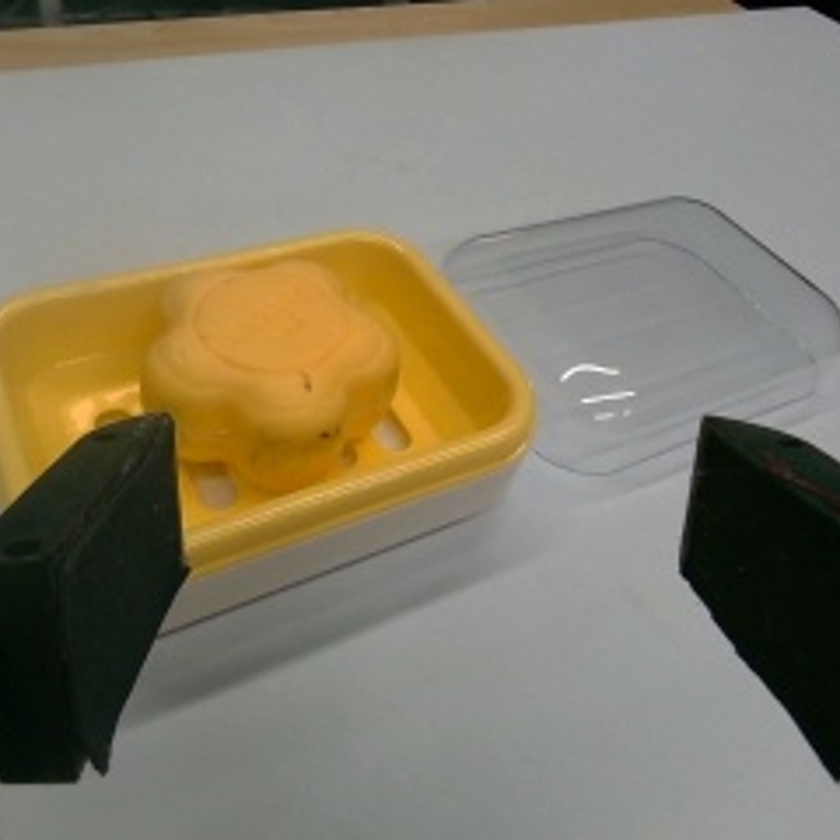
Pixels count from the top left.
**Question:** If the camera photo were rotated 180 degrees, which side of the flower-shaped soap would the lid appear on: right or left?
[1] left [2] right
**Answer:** [1]

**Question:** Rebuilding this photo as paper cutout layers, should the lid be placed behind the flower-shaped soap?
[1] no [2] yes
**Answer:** [2]

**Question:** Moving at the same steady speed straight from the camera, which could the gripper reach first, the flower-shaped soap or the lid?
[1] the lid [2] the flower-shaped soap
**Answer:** [2]

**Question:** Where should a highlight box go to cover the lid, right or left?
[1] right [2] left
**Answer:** [1]

